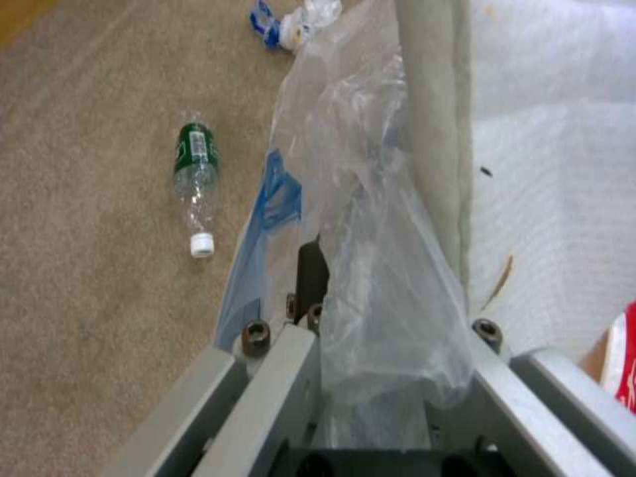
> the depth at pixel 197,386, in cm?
8 cm
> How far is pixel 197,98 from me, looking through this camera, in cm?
54 cm
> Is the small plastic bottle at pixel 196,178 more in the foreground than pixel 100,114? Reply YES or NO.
YES
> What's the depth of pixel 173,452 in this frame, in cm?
6 cm
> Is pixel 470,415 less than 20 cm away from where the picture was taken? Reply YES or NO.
YES
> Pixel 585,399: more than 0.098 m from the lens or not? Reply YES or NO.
NO
